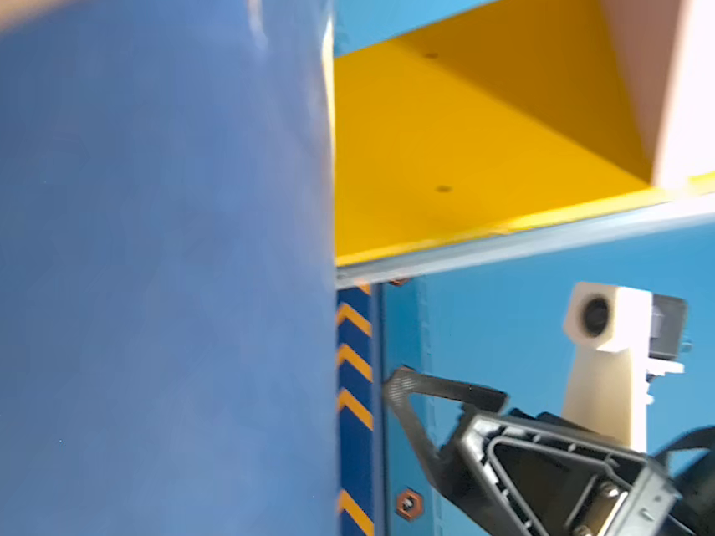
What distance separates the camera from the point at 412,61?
0.488m

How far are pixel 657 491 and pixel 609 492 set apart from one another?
0.088ft

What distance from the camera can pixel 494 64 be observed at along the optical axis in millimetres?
453

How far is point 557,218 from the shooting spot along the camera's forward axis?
39.3 centimetres

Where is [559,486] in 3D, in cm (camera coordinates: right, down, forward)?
(8.8, 9.2, 26.3)

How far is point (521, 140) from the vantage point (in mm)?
418

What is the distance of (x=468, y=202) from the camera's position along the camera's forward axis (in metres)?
0.410

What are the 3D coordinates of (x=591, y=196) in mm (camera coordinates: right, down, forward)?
(142, -40, 383)

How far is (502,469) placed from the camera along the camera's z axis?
0.261 meters

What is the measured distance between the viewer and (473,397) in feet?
1.095

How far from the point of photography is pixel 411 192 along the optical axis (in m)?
0.429

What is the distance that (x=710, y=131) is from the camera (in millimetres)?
337

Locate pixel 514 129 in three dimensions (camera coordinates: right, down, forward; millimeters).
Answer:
(105, -90, 423)
